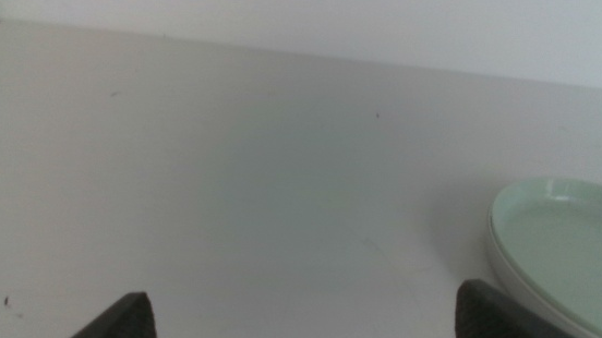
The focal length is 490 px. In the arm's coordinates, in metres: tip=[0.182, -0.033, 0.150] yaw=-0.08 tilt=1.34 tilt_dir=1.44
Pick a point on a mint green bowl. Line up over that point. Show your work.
Mint green bowl: pixel (566, 221)
Where the gripper would land: below the picture
Gap right in the picture ≈ 0.252 m
Gap up in the picture ≈ 0.238 m
Picture right, in the arm's axes = (cos(yaw), sin(yaw)) = (cos(-0.08), sin(-0.08)) = (0.997, -0.080)
Picture up, in the arm's axes = (-sin(yaw), cos(yaw)) = (0.080, 0.997)
Move = gap right * picture right + gap up * picture up = 0.252 * (0.997, -0.080) + 0.238 * (0.080, 0.997) = (0.270, 0.217) m
Goal = tip + move = (0.182, -0.033) + (0.270, 0.217) = (0.452, 0.184) m
Distance to move = sqrt(0.270^2 + 0.217^2) = 0.346 m
Lined up to begin with (within 0.02 m)? 0.346 >= 0.02, so no
